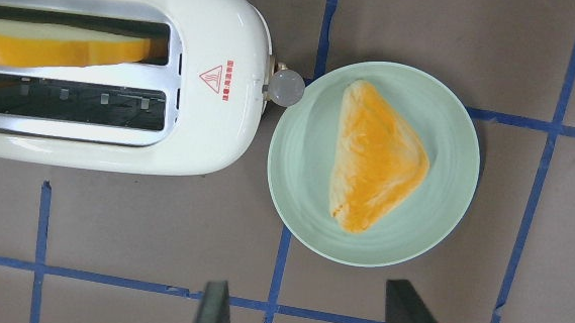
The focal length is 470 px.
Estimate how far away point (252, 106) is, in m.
0.295
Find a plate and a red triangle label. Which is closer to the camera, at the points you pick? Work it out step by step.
Plate: at (302, 146), depth ≈ 45.2 cm
Red triangle label: at (212, 76), depth ≈ 28.8 cm
Compare the depths: 28.8 < 45.2
Closer to the camera: red triangle label
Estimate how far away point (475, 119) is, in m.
0.451
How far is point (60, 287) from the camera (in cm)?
48.4
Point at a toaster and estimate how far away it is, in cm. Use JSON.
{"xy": [179, 111], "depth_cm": 29.4}
